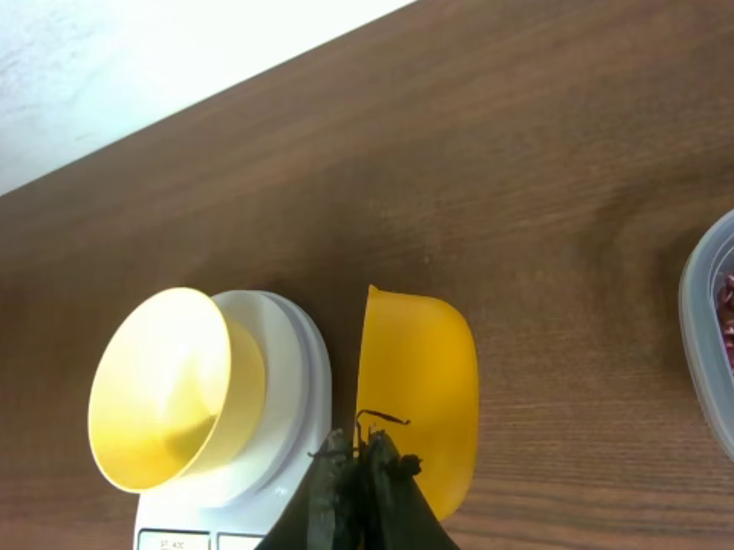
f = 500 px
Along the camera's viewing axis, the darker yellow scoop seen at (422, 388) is 119 millimeters out.
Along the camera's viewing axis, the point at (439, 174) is 353 millimeters out.
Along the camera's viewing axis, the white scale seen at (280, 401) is 302 millimeters out.
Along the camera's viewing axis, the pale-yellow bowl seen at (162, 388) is 341 millimeters out.
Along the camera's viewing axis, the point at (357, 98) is 426 millimeters out.
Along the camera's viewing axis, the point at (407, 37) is 423 millimeters out.
